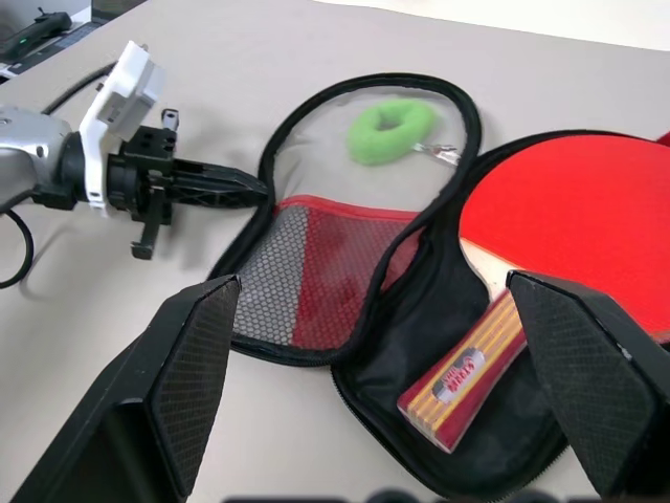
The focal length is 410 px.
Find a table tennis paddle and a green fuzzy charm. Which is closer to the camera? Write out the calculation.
Table tennis paddle: at (573, 209), depth ≈ 26.3 cm
Green fuzzy charm: at (384, 133), depth ≈ 33.0 cm
Depths: 26.3 < 33.0
Answer: table tennis paddle
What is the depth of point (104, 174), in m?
0.273
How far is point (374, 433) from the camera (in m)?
0.210
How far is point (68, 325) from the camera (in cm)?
28.6
